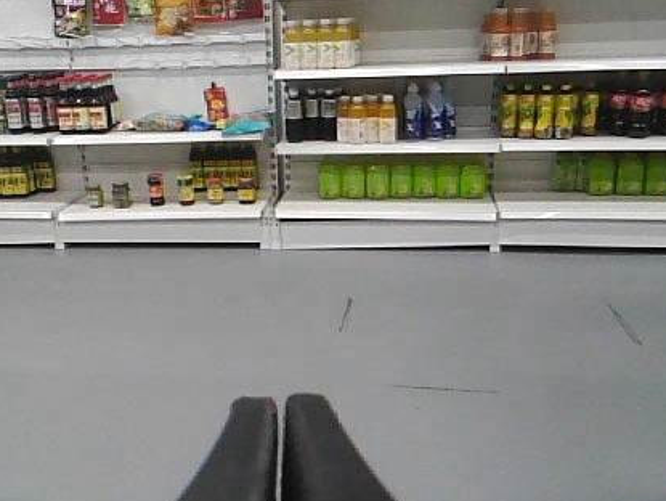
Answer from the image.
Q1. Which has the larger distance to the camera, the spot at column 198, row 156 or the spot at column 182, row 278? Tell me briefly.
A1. That would be the spot at column 198, row 156.

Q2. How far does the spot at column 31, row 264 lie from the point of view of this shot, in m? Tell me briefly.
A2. I'd estimate 3.09 m.

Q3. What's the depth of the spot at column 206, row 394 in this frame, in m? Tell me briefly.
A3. That's 2.07 m.

